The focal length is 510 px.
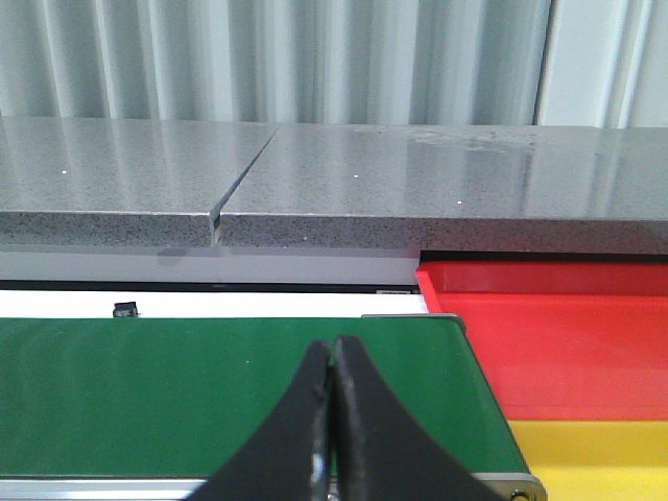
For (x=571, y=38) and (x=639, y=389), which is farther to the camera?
(x=571, y=38)

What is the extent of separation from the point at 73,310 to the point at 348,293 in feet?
0.95

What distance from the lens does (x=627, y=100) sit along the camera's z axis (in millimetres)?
1046

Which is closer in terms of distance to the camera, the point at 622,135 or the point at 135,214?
the point at 135,214

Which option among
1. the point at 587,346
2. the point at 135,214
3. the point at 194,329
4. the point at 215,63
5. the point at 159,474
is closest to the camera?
the point at 159,474

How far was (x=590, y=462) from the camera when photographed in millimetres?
343

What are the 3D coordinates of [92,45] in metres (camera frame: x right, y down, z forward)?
(-0.506, -0.409, 1.100)

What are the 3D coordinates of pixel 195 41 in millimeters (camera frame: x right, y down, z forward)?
(-284, -414, 1088)

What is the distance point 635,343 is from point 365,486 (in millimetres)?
513

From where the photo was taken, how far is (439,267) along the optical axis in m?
0.56

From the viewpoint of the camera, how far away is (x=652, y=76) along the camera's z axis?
3.411 feet

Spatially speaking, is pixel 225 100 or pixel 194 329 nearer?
pixel 194 329

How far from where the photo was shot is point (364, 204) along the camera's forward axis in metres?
0.57

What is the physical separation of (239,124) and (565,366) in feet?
2.72

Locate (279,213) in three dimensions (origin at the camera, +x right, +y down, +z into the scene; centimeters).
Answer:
(-5.4, -2.6, 53.5)

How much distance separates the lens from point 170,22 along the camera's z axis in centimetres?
106.6

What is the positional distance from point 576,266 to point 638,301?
0.08m

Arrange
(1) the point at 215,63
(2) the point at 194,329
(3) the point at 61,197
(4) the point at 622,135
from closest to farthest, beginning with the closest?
(2) the point at 194,329 → (3) the point at 61,197 → (4) the point at 622,135 → (1) the point at 215,63

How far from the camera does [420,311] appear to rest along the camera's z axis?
54.0 centimetres

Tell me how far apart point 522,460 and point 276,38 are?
0.98 meters

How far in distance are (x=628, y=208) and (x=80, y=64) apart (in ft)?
3.52

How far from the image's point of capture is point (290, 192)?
2.003ft

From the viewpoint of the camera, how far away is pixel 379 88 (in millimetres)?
1107
